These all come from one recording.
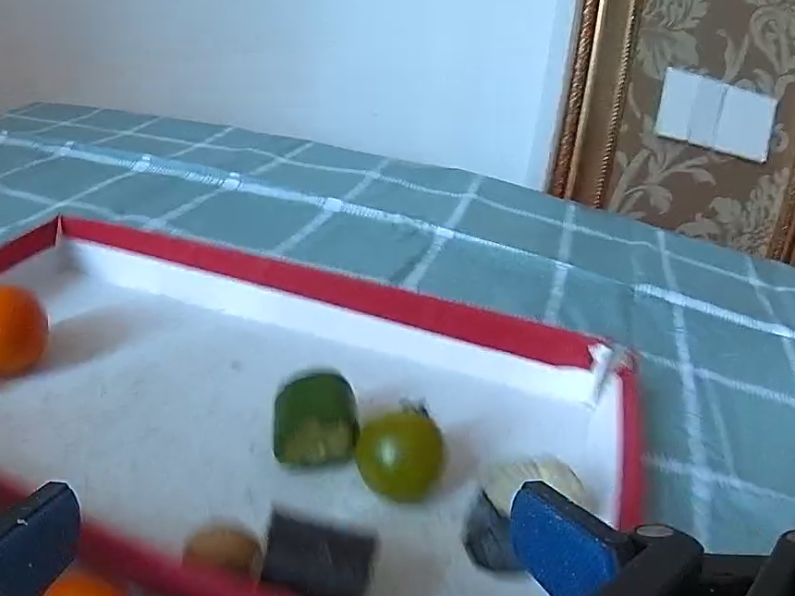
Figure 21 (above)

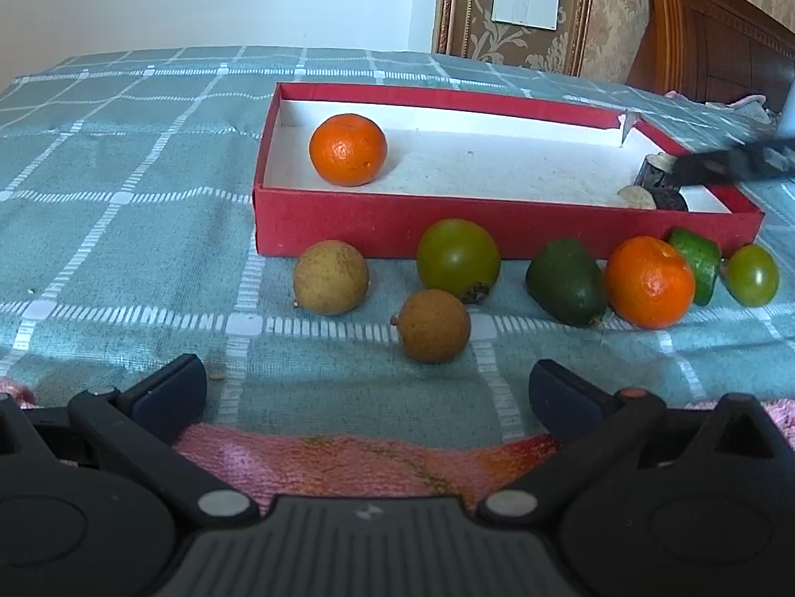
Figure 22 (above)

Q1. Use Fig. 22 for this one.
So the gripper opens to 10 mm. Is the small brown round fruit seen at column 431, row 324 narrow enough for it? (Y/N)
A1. N

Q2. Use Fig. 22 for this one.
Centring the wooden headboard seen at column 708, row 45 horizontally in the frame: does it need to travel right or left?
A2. left

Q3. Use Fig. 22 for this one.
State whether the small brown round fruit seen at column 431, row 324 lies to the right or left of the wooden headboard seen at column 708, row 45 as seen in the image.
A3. left

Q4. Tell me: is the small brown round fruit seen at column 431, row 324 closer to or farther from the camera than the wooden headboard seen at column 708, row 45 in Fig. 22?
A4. closer

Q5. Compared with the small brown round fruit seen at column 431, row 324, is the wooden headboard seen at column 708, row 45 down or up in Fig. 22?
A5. up

